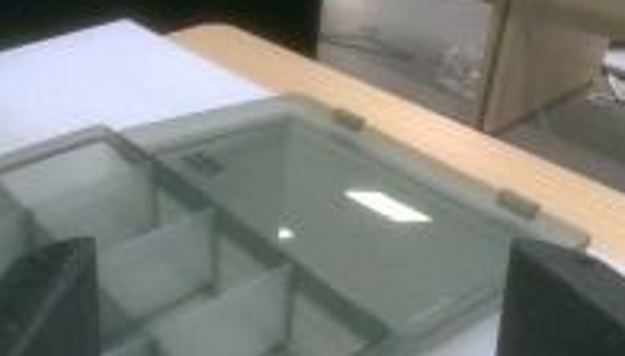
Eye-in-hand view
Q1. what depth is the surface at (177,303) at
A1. Roughly 29.2 cm

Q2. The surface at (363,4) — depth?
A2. Roughly 249.5 cm

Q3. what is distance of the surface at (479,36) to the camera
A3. Roughly 233.8 cm

